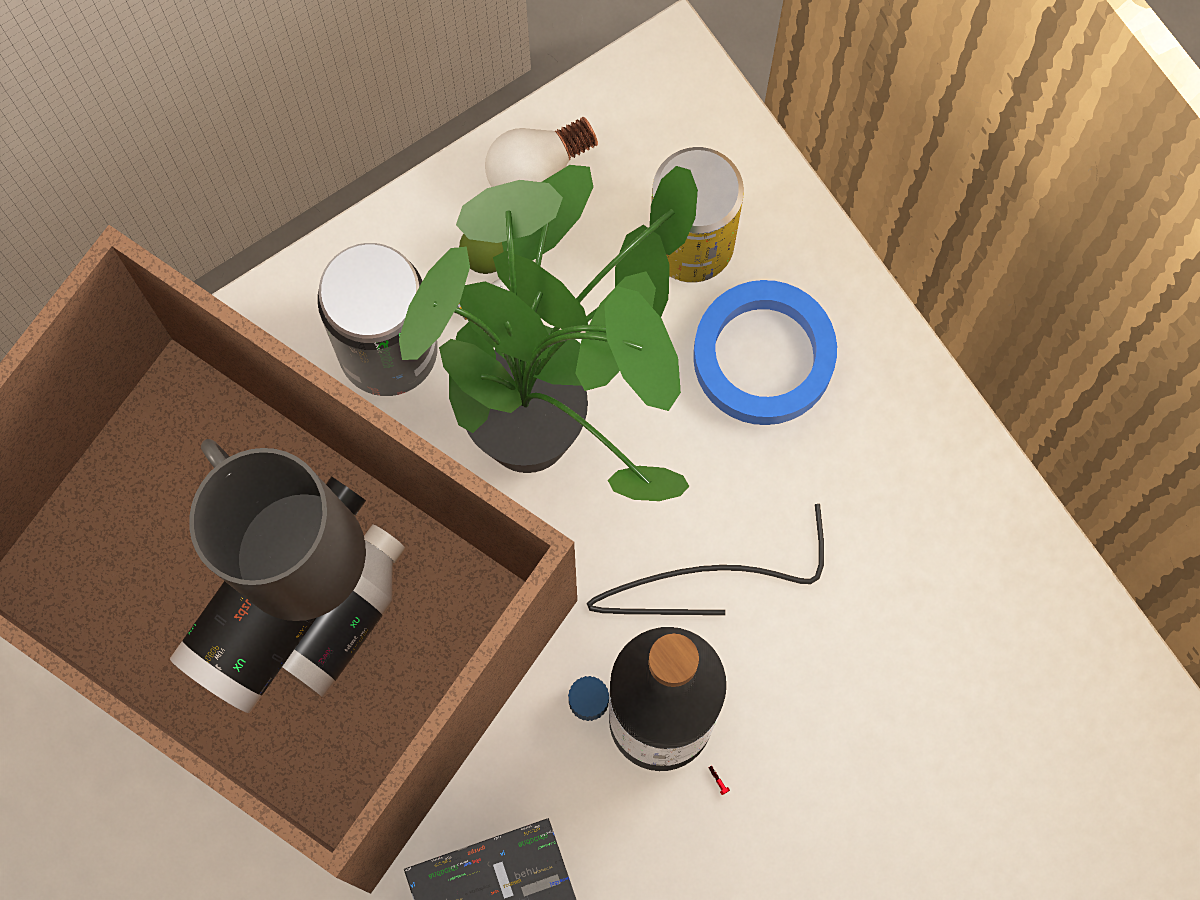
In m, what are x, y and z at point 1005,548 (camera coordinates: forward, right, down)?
(1.673, 0.303, 0.073)

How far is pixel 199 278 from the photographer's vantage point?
7.986 ft

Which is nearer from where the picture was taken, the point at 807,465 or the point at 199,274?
the point at 807,465

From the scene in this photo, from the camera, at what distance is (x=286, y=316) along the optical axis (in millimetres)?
1716

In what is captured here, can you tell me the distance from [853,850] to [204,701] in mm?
485

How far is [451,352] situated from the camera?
1.533m

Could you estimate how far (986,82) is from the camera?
5.468 ft

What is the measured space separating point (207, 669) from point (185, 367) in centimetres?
27.8

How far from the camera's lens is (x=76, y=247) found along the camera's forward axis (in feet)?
7.159

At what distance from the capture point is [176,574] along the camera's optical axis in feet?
5.464

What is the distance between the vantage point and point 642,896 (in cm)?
161.3

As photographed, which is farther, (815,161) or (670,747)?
(815,161)

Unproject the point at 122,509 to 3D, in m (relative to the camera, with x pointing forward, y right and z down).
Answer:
(1.677, -0.357, 0.045)

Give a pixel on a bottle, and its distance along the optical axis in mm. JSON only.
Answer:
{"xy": [665, 697], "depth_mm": 1407}

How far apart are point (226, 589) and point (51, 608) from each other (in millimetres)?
186

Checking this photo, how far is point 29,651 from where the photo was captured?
143.3cm

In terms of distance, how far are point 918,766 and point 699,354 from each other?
1.130 feet

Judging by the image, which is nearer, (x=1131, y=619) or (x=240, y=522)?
(x=240, y=522)
